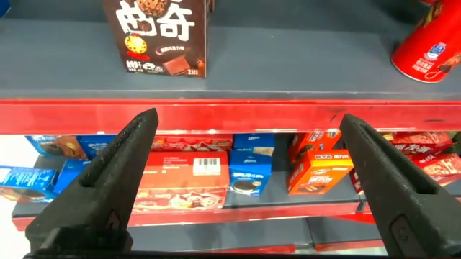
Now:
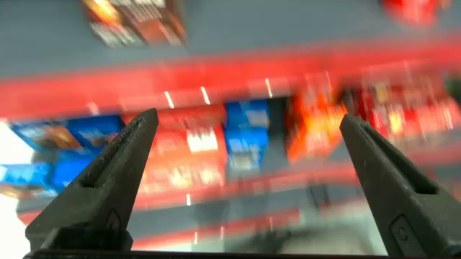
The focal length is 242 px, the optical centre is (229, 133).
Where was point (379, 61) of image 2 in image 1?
[386, 112]
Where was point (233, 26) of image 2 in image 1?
[249, 64]
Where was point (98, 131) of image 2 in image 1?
[105, 143]
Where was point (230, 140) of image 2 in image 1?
[234, 167]
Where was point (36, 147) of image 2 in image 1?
[42, 152]
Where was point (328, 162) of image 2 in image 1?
[330, 199]
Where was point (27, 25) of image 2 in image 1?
[60, 45]
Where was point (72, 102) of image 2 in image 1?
[89, 120]
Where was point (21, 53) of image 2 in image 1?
[51, 71]
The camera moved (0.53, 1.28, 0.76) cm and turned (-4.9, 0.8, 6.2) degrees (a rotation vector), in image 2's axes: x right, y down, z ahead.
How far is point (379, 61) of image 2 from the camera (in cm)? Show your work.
Match in image 1: (386, 112)
Lens distortion: small
With the camera's turn undone = (386, 112) rotated by (4.9, -0.8, -6.2) degrees = (379, 74)
Disparity in y = 74 - 61 = 13 px
Pixels from centre = 74 - 133 = -59 px
Depth = (focal length * move down - pixels from centre * move ahead) / disparity = (242 * 1.28 - (-59) * 0.76) / 13 = (309.76 - (-44.84)) / 13 = 354.6 / 13 = 27.3 cm
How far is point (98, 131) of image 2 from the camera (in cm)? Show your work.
Match in image 1: (105, 143)
Lens distortion: small
With the camera's turn undone = (105, 143) rotated by (4.9, -0.8, -6.2) degrees = (102, 136)
Disparity in y = 136 - 131 = 5 px, too small to triangulate
Estimated depth ~ 58.6 cm
